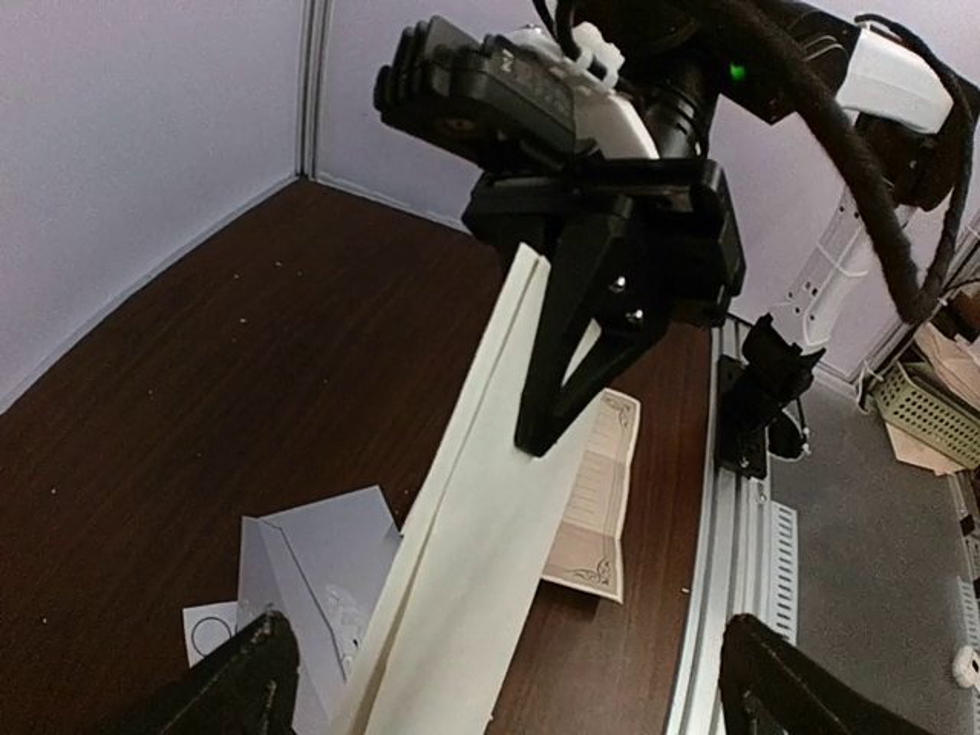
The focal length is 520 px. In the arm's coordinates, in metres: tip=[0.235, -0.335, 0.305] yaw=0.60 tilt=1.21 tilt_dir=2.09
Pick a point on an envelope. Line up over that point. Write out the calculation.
Envelope: at (314, 562)
Going straight down, the gripper lands at: (453, 713)
Gap right in the image ~ -0.097 m
Gap up in the image ~ 0.133 m
Image right, in the arm's axes = (cos(yaw), sin(yaw)) = (cos(0.60), sin(0.60)) = (0.825, 0.565)
Image up, in the arm's axes = (-sin(yaw), cos(yaw)) = (-0.565, 0.825)
Move = gap right * image right + gap up * image up = -0.097 * (0.825, 0.565) + 0.133 * (-0.565, 0.825) = (-0.155, 0.055) m
Goal = tip + move = (0.235, -0.335) + (-0.155, 0.055) = (0.080, -0.280) m
Length of the move = sqrt((-0.155)**2 + 0.055**2) = 0.164 m
Lined up already (within 0.02 m)? 0.164 >= 0.02, so no
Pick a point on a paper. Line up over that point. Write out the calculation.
Paper: at (587, 552)
Going straight down, the gripper lands at: (453, 713)
Gap right in the image ~ 0.129 m
Gap up in the image ~ 0.167 m
Image right, in the arm's axes = (cos(yaw), sin(yaw)) = (cos(0.60), sin(0.60)) = (0.825, 0.565)
Image up, in the arm's axes = (-sin(yaw), cos(yaw)) = (-0.565, 0.825)
Move = gap right * image right + gap up * image up = 0.129 * (0.825, 0.565) + 0.167 * (-0.565, 0.825) = (0.012, 0.211) m
Goal = tip + move = (0.235, -0.335) + (0.012, 0.211) = (0.247, -0.124) m
Length of the move = sqrt(0.012**2 + 0.211**2) = 0.211 m
Lined up already (within 0.02 m)? 0.211 >= 0.02, so no
